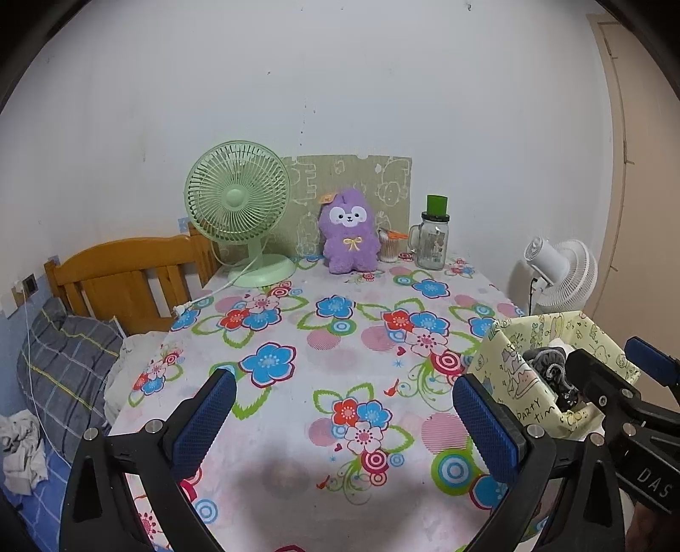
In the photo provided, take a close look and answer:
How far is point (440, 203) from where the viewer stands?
56.7cm

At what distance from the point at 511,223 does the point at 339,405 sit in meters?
0.827

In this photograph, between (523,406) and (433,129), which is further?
(433,129)

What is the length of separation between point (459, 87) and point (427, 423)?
83.6 cm

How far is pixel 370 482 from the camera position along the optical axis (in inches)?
8.02

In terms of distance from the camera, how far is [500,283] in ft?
2.772

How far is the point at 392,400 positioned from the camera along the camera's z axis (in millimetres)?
296

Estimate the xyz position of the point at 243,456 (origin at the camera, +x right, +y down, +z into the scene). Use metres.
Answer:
(-0.105, 0.168, 0.225)

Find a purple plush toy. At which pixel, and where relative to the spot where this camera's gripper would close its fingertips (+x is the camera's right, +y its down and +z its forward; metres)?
(349,236), offset (0.016, -0.176, 0.469)

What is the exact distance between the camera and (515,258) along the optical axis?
31.65 inches

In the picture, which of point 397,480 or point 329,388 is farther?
point 329,388

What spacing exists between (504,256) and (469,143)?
0.412 meters

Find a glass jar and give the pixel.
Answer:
[434,242]

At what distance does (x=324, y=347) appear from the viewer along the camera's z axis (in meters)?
0.386

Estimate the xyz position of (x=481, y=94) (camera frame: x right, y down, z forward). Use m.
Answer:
(0.420, -0.615, 0.530)

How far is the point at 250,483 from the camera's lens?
0.197m

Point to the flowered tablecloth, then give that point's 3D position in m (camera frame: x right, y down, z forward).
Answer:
[298,340], at (-0.070, 0.068, 0.403)

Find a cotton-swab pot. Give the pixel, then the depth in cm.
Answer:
[389, 249], 66.7 cm

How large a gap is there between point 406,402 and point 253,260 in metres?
0.451

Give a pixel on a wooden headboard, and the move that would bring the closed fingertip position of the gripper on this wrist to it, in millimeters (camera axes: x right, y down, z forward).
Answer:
(128, 280), offset (-726, -89, 533)

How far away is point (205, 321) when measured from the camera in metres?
0.446

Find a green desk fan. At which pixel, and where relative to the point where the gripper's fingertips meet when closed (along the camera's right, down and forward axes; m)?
[238,212], offset (-0.197, -0.194, 0.320)

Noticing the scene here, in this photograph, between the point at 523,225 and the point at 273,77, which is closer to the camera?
the point at 273,77
